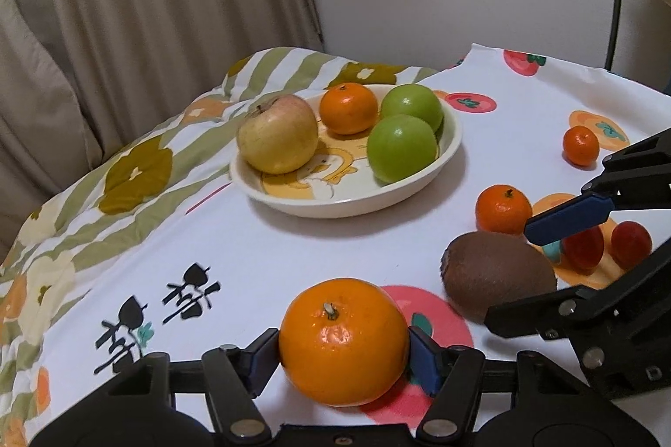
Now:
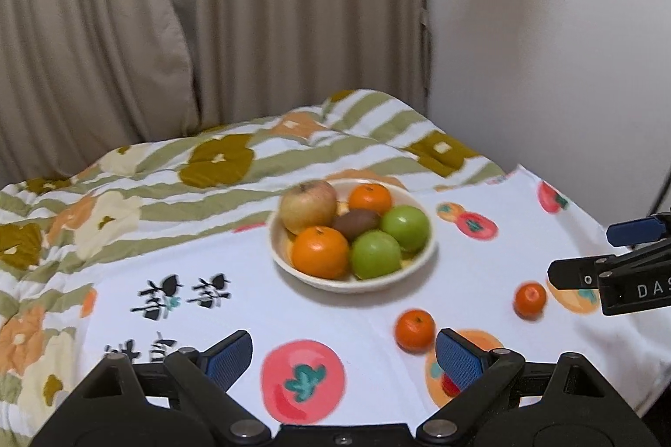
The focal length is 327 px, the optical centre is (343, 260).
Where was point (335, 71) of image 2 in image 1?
[223, 47]
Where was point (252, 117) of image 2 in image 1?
[154, 124]
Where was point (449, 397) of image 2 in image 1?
[585, 276]
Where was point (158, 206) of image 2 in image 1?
[90, 248]
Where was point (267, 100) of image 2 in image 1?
[163, 104]
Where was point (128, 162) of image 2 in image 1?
[45, 223]
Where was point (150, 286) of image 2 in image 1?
[106, 328]
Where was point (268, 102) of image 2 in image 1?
[165, 106]
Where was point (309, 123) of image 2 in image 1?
[215, 104]
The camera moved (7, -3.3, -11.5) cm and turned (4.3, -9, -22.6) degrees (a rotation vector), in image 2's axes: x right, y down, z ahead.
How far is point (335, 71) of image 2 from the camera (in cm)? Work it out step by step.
Match in image 1: (223, 47)
Lens distortion: too large to triangulate
Estimated depth ≈ 127.2 cm
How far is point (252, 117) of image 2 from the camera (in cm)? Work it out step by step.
Match in image 1: (154, 124)
Lens distortion: too large to triangulate
Estimated depth ≈ 128.8 cm
